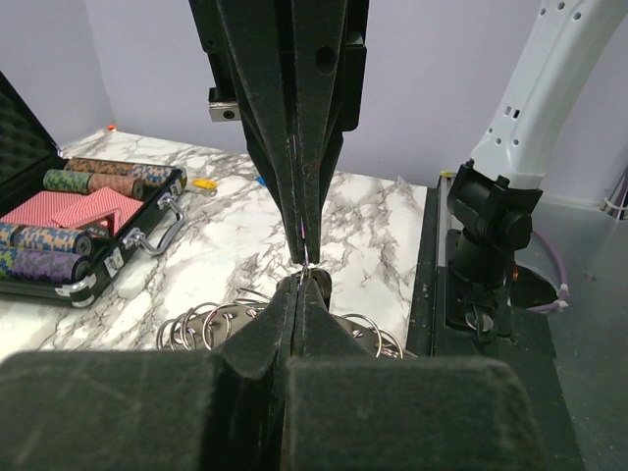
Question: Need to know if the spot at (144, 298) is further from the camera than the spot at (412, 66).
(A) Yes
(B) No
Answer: (B) No

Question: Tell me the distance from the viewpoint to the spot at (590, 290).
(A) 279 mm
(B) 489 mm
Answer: (B) 489 mm

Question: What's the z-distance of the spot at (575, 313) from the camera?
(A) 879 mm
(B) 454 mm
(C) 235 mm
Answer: (B) 454 mm

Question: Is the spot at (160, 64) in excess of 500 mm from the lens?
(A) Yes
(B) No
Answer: (A) Yes

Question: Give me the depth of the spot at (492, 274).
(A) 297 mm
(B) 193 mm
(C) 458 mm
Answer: (C) 458 mm

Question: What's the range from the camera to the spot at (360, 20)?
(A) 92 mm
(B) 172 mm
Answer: (B) 172 mm

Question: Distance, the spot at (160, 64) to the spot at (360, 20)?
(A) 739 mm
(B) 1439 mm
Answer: (A) 739 mm

